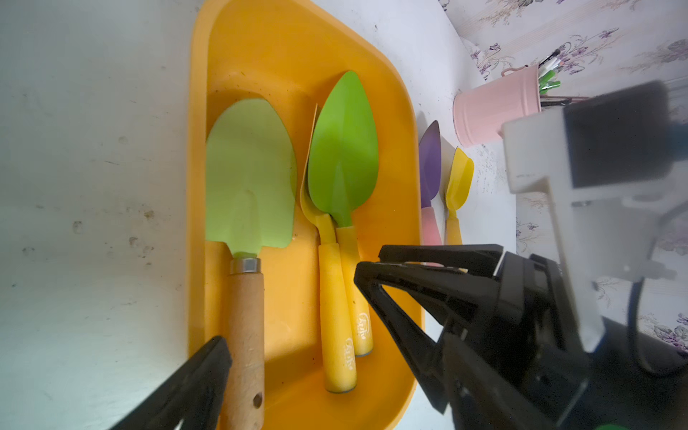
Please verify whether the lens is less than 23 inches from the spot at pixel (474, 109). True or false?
True.
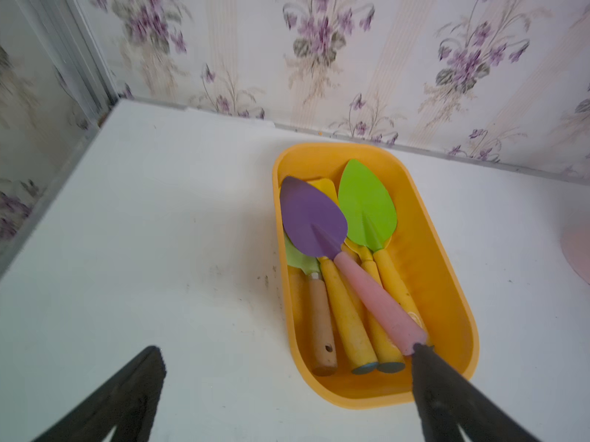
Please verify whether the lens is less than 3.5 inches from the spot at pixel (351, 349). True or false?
False.
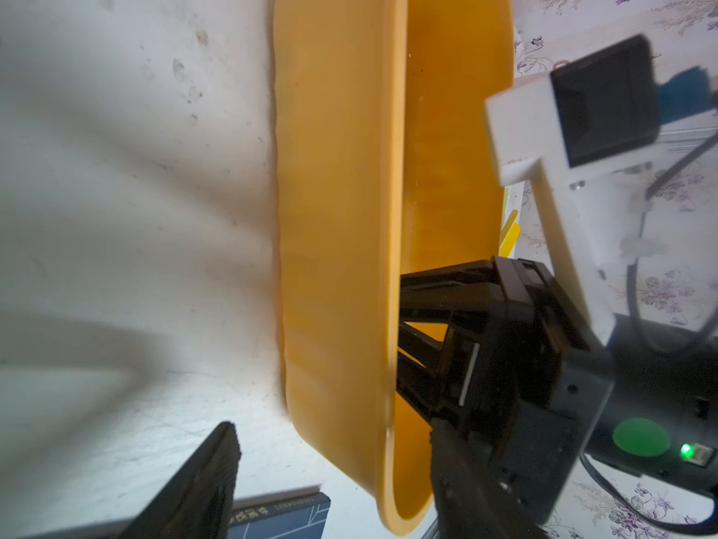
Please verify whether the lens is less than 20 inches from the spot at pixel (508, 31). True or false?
True.
